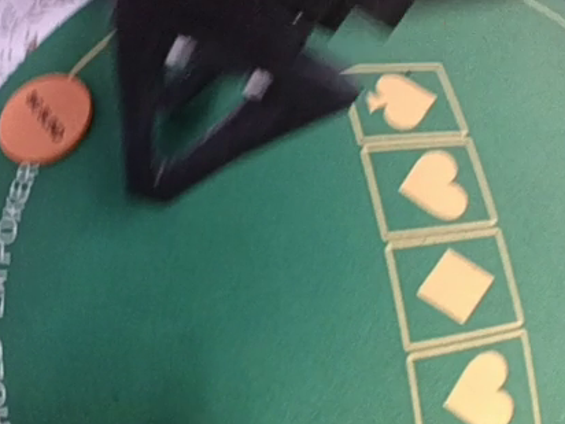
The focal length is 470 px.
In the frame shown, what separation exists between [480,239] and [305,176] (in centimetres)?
8.1

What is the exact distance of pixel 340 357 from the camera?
168 mm

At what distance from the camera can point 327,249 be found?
0.606ft

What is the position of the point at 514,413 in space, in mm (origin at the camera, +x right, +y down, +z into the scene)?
(97, 79, 163)

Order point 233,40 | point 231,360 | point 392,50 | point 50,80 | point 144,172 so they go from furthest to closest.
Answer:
1. point 392,50
2. point 50,80
3. point 231,360
4. point 144,172
5. point 233,40

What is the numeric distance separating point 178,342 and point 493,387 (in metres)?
0.126

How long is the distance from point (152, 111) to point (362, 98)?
4.71 inches

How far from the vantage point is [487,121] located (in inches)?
8.52

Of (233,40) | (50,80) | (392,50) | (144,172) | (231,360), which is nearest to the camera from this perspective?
(233,40)

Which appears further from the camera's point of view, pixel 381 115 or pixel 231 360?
pixel 381 115

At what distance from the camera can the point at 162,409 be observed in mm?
156

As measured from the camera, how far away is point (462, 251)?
0.188 metres

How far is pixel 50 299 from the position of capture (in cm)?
16.8

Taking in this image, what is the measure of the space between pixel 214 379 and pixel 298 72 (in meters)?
0.111

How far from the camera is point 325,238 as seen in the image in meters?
0.186

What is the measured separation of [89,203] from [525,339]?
19.3 cm

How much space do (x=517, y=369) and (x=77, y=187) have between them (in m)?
0.202

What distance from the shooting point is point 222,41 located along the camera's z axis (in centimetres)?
10.5

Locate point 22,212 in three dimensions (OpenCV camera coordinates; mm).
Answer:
(-113, -1, 182)

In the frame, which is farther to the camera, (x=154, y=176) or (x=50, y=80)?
(x=50, y=80)

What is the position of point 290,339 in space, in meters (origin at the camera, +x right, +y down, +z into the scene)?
(0.003, 0.047, 0.170)

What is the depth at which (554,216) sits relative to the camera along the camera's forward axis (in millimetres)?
199

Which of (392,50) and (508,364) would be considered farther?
(392,50)
